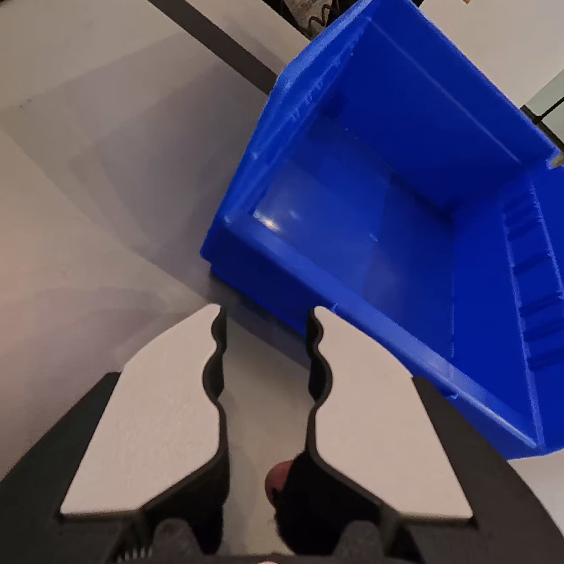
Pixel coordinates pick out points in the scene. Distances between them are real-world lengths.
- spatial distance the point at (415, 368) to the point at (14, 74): 25.7 centimetres
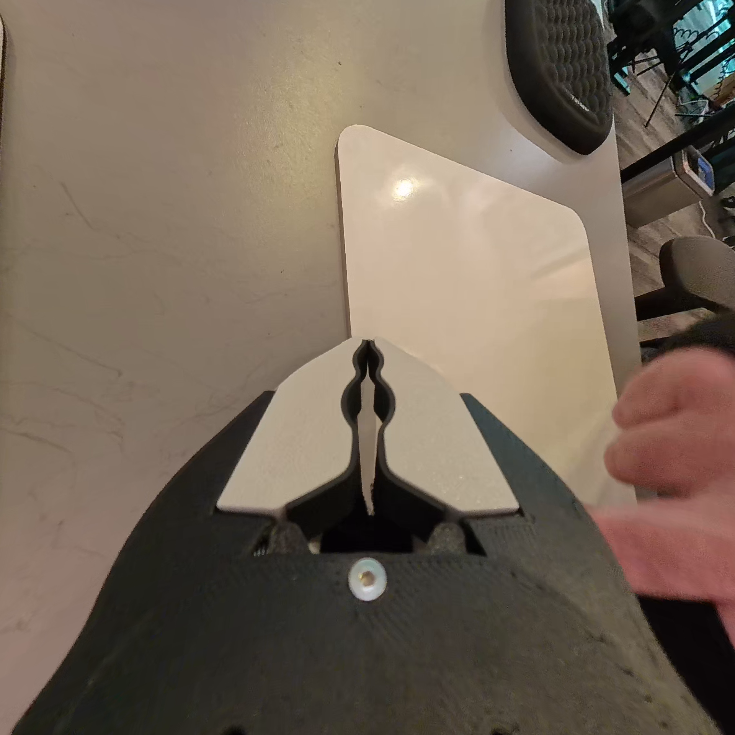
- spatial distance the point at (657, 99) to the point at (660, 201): 182.1 centimetres
